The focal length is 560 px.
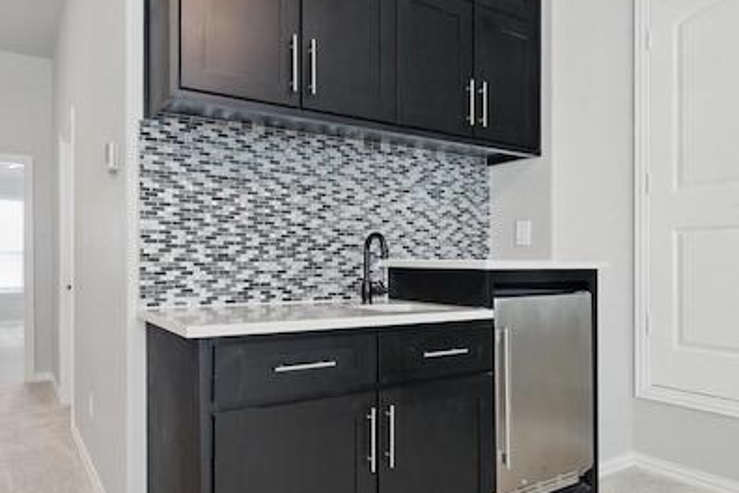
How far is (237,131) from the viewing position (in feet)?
7.29

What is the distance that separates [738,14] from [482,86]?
47.0 inches

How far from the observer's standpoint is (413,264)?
8.15 feet

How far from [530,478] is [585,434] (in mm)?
382

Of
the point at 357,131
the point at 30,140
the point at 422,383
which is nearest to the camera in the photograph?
the point at 422,383

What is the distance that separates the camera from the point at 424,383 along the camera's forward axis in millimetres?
1898

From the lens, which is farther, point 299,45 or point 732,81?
point 732,81

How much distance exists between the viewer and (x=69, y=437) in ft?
10.7

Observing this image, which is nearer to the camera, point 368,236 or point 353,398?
point 353,398

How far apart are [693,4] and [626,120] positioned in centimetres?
58

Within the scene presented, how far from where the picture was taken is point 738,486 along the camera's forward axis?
2657 mm

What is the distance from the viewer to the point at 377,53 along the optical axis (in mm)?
2201

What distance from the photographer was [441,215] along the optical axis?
2897 millimetres

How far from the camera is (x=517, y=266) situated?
2.23m

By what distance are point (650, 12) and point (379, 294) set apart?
6.61 ft

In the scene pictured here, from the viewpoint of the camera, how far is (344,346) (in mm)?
1702

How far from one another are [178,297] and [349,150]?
1.02 meters

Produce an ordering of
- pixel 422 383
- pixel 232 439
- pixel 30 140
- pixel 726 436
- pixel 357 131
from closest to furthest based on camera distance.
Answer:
pixel 232 439 < pixel 422 383 < pixel 357 131 < pixel 726 436 < pixel 30 140

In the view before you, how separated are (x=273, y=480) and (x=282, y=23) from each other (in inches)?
58.6

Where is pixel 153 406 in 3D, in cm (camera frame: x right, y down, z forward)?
(-74, 54, 185)

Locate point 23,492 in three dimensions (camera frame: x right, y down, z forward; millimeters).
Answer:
(-1604, 1135, 2450)

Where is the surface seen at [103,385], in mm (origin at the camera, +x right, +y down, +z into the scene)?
(-1162, 606, 2347)

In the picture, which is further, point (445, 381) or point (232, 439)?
point (445, 381)
